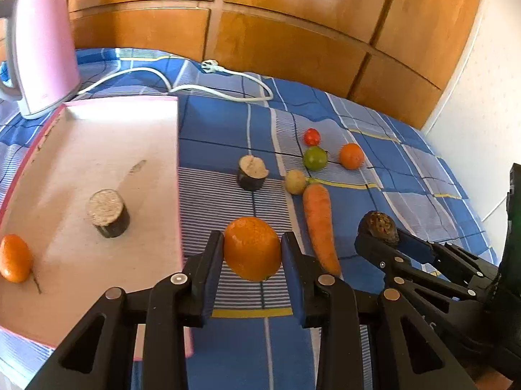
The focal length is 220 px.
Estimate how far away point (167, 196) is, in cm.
20.2
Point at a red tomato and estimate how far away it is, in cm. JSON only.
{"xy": [312, 135], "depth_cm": 31.8}
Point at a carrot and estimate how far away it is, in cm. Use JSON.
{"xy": [318, 222], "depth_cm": 20.4}
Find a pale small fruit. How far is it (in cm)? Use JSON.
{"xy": [295, 181], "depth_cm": 24.1}
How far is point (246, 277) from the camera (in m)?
0.116
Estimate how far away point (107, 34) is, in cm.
34.4
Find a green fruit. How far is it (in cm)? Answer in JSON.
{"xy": [314, 157], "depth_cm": 27.5}
